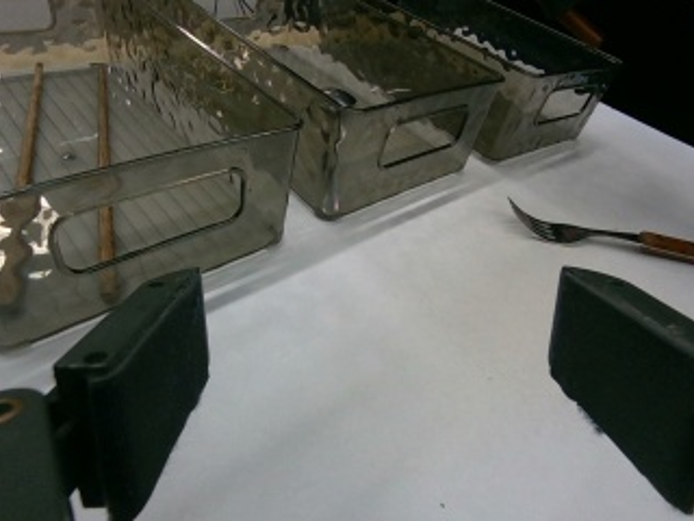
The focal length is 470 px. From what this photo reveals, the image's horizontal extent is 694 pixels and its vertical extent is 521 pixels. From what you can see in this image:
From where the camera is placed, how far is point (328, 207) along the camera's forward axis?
292mm

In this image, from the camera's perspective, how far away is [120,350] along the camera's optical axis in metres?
0.067

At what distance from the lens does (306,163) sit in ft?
0.946

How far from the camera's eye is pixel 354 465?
188mm

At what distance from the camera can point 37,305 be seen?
185 mm

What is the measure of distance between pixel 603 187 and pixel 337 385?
32.4 centimetres

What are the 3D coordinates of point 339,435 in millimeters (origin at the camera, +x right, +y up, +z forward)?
(-3, -73, 197)

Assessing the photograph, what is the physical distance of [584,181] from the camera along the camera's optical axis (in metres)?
0.412

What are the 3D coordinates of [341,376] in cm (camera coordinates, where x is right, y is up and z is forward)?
(-0.3, -5.4, 21.8)

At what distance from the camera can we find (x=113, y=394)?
6.3cm

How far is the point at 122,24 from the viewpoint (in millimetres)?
344

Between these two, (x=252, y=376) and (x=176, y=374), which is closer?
(x=176, y=374)

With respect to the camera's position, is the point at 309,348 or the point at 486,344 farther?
the point at 486,344

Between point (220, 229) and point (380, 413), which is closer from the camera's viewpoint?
point (380, 413)

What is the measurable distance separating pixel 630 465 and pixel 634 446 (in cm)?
16.8

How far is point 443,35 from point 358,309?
0.853 feet

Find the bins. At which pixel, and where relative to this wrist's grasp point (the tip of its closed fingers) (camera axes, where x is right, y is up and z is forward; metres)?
[90,207], offset (-0.106, 0.028, 0.063)

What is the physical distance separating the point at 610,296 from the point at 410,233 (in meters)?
0.225
